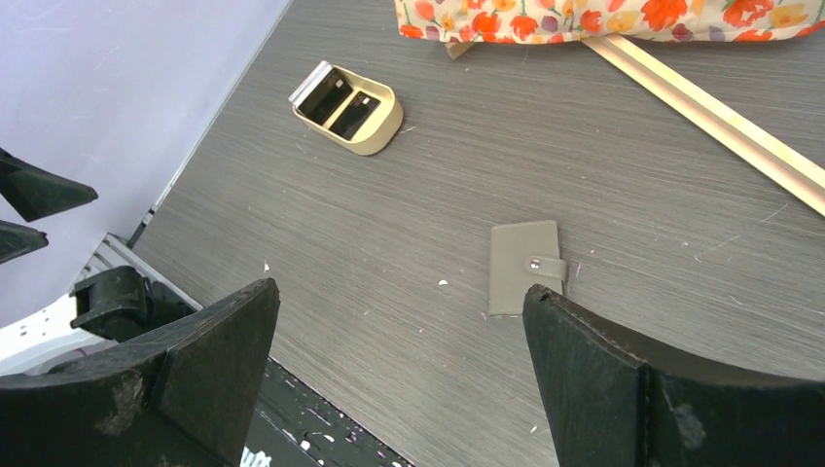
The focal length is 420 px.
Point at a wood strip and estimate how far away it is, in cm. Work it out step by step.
Pixel: (769, 155)
Opposite edges: (703, 128), (721, 103)
Apparent span = sqrt((721 - 703)**2 + (128 - 103)**2) = 31 px
Real span ~ 3.1 cm
Depth = focal length * real span / apparent span = 420 * 3.1 / 31 = 42.0 cm
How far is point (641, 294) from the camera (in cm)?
41.8
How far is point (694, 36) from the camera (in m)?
0.443
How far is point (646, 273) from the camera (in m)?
0.423
